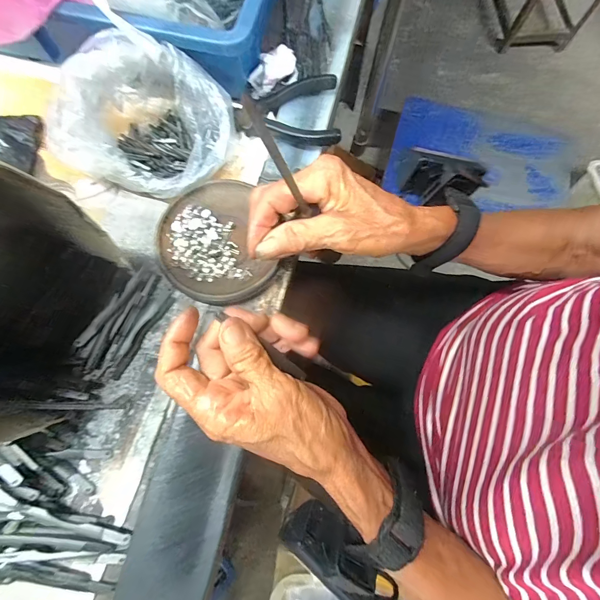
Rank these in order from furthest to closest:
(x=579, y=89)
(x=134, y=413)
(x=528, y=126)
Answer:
(x=579, y=89)
(x=528, y=126)
(x=134, y=413)

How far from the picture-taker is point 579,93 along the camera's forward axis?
46.90 inches

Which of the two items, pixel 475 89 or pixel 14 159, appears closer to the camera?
pixel 14 159

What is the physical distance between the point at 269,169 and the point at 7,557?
35.7cm

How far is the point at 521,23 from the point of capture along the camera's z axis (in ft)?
4.080

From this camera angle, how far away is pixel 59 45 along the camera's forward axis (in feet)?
1.131

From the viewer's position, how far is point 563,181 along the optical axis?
3.131 ft

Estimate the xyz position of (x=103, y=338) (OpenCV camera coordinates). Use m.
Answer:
(-0.158, 0.031, 0.277)

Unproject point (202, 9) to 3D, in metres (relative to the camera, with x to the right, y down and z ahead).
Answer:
(-0.092, -0.275, 0.326)

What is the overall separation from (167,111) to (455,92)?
120.2cm

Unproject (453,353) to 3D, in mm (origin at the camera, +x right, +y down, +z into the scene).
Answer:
(148, 52, 331)

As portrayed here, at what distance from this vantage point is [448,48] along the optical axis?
1.249 m

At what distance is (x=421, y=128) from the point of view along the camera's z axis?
1.010 metres

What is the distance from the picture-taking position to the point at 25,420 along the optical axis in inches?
9.54

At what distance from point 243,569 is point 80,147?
0.859 metres

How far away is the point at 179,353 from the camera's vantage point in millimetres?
196

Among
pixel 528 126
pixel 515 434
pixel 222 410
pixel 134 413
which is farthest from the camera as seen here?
pixel 528 126

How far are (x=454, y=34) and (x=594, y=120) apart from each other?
0.569 m

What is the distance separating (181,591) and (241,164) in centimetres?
34.9

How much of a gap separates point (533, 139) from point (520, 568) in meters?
1.164

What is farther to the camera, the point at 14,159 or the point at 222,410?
the point at 14,159

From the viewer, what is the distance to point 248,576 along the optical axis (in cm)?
75.8

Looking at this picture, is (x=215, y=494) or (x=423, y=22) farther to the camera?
(x=423, y=22)
